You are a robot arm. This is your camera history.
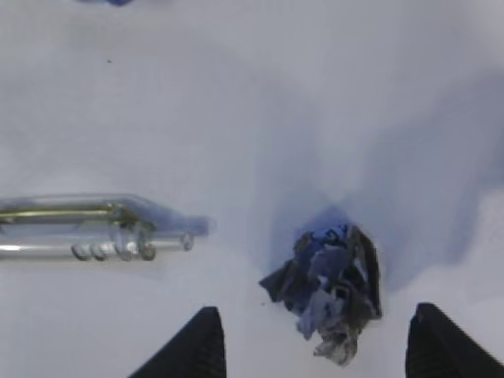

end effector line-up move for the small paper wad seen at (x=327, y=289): Right by 4 mm; up by 7 mm
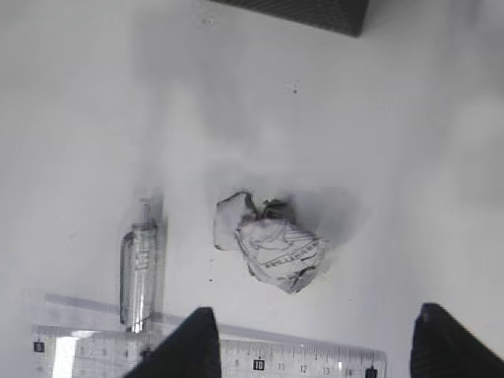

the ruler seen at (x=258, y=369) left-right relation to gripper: Left
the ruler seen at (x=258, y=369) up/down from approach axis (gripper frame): Down by 81 mm
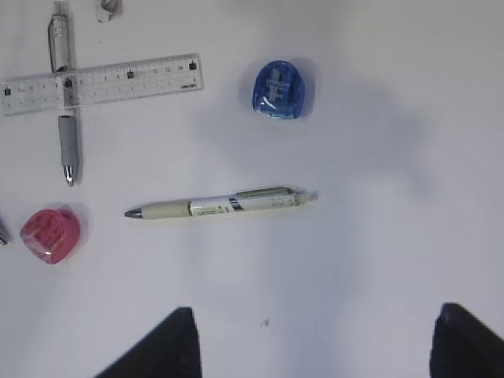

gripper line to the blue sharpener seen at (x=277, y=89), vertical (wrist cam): Up by 13 mm
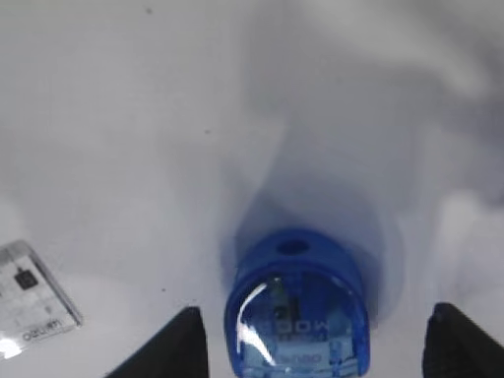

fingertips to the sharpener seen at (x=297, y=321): 5 mm
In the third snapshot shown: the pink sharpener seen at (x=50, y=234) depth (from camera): 378 mm
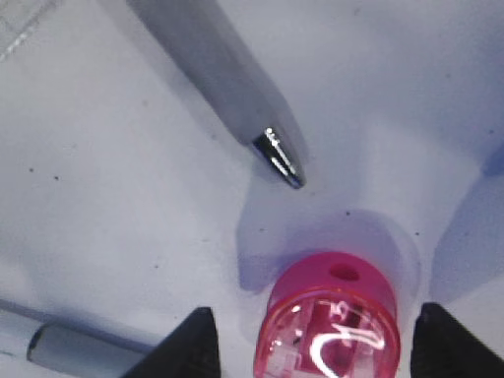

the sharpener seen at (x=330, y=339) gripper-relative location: Right by 4 mm; down by 4 mm; back by 3 mm
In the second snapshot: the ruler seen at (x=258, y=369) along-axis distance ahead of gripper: 73 mm
